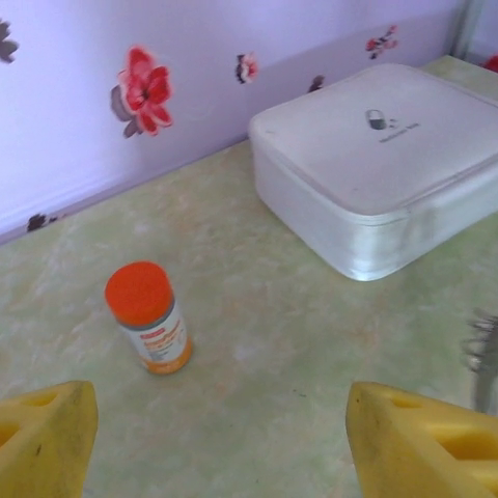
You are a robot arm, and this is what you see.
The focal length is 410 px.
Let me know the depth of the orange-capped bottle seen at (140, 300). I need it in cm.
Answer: 31.3 centimetres
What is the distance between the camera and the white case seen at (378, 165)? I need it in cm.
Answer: 40.8 centimetres
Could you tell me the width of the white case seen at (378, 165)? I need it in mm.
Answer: 271 millimetres
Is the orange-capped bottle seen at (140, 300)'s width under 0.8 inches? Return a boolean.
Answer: false
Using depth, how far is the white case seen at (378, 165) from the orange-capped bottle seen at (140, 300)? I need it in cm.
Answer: 27.0 centimetres
